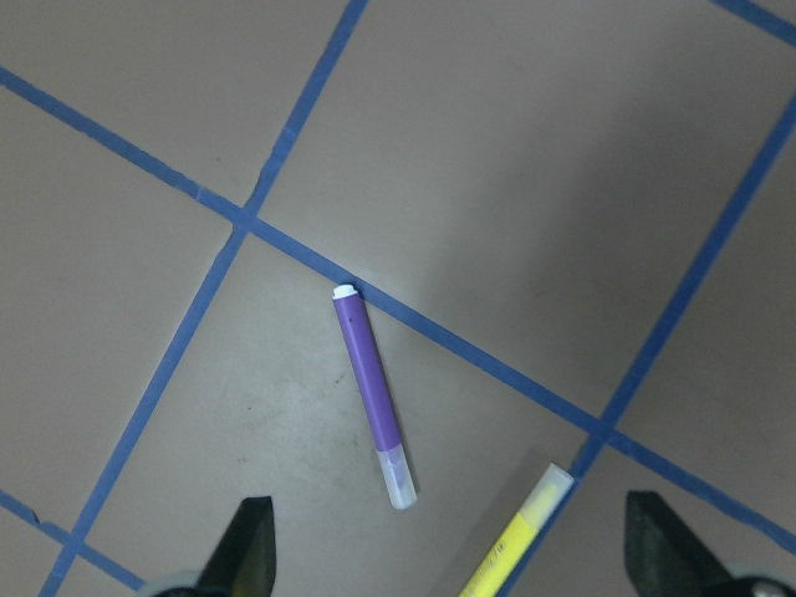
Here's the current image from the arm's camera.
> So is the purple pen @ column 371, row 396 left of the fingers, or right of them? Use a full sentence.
Aligning the TCP with the purple pen @ column 371, row 396 requires a shift to the left.
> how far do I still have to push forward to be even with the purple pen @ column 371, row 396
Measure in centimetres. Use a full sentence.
The along-axis distance from the fingertips to the purple pen @ column 371, row 396 works out to 17.4cm.
